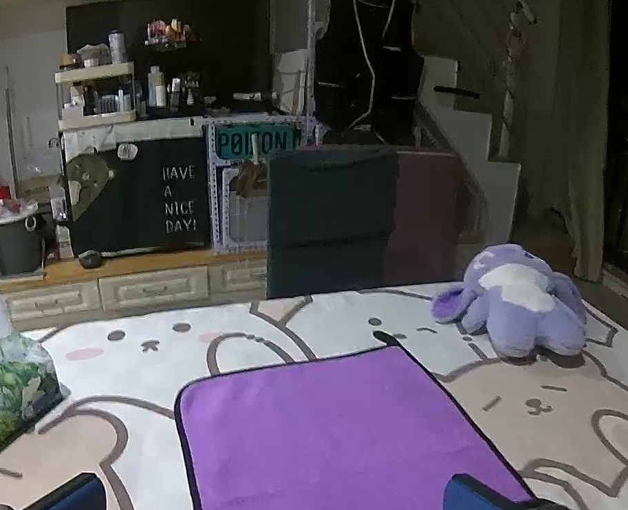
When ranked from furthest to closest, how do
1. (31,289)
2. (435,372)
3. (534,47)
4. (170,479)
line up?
1. (534,47)
2. (31,289)
3. (435,372)
4. (170,479)

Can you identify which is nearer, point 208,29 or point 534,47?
point 208,29

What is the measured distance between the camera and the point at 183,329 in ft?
2.17

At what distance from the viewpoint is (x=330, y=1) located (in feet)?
6.41

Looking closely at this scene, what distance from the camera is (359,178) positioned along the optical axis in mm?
1410

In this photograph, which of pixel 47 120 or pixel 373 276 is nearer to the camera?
pixel 373 276

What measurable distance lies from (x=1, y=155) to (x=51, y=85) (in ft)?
1.36

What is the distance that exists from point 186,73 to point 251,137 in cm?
41.8

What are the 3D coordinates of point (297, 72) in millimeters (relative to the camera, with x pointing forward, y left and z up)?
(2196, 61, 818)

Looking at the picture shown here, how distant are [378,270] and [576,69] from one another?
228.8 centimetres

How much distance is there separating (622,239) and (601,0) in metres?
1.52

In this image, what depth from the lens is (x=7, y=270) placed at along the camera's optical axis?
2.00 meters

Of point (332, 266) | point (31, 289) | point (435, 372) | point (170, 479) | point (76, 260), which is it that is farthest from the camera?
point (76, 260)

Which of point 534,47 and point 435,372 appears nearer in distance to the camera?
point 435,372

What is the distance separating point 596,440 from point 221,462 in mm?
407

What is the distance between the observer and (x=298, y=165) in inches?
52.22

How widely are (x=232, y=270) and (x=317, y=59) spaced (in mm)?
998

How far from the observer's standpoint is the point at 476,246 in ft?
8.85

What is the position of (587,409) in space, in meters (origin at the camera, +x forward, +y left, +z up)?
(0.539, -0.335, -0.169)

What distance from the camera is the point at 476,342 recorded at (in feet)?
2.20

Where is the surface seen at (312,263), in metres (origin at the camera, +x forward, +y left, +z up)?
(1.444, 0.004, -0.025)

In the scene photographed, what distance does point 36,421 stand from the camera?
0.47 meters

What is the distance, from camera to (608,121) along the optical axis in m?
2.80
